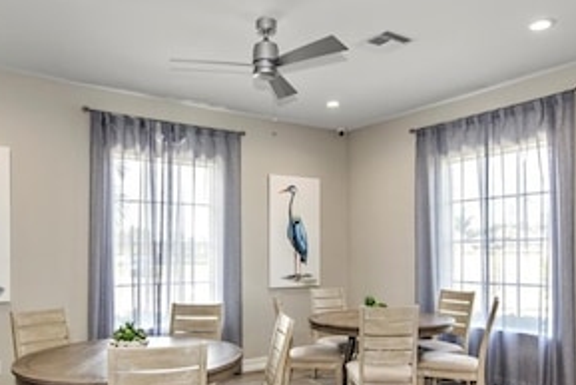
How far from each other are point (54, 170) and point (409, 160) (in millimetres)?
3704

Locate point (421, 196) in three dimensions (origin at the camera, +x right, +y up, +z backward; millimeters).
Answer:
(1410, -77, -5660)

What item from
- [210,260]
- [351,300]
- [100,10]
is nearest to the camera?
[100,10]

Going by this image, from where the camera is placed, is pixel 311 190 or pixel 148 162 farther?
pixel 311 190

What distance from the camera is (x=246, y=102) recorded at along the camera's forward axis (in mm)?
5498

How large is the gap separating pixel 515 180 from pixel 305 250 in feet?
7.68

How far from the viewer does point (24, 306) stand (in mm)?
4265

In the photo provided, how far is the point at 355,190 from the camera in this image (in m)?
6.56

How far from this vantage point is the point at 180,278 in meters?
5.12

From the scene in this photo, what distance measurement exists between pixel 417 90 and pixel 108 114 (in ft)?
9.78

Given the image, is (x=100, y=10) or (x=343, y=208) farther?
(x=343, y=208)

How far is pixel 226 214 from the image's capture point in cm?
550

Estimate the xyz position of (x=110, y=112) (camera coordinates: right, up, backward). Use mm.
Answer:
(-1688, 725, -4906)

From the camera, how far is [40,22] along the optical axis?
3580mm

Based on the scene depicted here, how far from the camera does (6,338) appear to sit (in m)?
4.13

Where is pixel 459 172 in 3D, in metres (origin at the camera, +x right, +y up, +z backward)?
(1.74, 0.17, -5.46)

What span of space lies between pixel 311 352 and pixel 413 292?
5.67 ft

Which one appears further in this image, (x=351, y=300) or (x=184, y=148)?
(x=351, y=300)

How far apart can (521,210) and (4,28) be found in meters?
4.50

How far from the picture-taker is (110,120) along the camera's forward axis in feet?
16.0

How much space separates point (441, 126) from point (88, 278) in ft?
12.6

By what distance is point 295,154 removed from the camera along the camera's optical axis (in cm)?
624

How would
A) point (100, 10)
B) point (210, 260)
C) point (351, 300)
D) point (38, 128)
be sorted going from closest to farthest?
point (100, 10) → point (38, 128) → point (210, 260) → point (351, 300)
